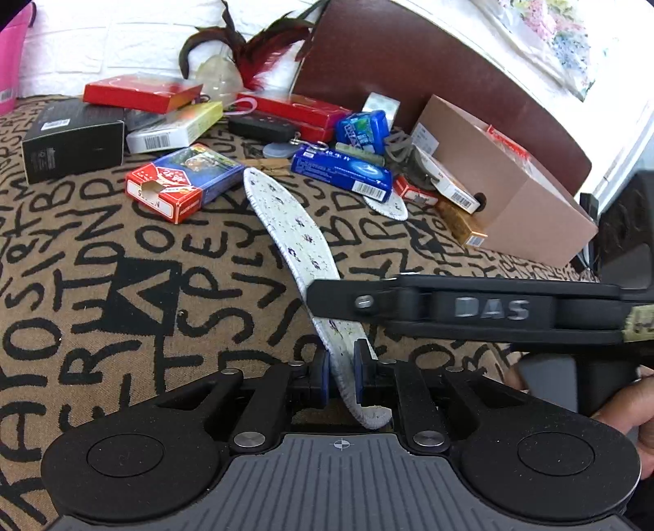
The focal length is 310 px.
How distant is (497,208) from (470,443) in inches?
13.41

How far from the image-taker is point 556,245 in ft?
1.345

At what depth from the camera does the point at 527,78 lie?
45.8 centimetres

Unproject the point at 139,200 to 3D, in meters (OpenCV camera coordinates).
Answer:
(-0.149, -0.057, 0.188)

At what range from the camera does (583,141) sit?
61.6 cm

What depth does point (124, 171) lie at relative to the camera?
0.673 ft

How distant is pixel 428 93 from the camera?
0.449 metres

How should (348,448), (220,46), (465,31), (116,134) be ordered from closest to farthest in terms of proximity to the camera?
1. (348,448)
2. (116,134)
3. (220,46)
4. (465,31)

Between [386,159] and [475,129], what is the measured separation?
0.146m

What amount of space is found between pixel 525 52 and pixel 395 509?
69.7 centimetres

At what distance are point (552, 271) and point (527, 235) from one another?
150mm

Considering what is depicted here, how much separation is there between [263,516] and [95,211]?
22.9 centimetres

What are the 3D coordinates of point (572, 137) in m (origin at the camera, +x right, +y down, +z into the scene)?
(0.606, -0.364, 0.560)

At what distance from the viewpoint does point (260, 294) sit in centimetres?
18.7

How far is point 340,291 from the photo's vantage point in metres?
0.117

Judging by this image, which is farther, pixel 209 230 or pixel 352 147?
pixel 352 147

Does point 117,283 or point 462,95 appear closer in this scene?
point 117,283

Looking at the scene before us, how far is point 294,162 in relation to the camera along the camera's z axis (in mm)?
301

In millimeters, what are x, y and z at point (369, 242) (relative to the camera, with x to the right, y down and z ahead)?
(28, -31, 273)

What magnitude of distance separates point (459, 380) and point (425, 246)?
0.234 m

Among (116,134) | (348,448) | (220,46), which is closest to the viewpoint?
(348,448)

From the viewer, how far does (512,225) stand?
346 mm

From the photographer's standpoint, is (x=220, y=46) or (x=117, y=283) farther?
(x=220, y=46)
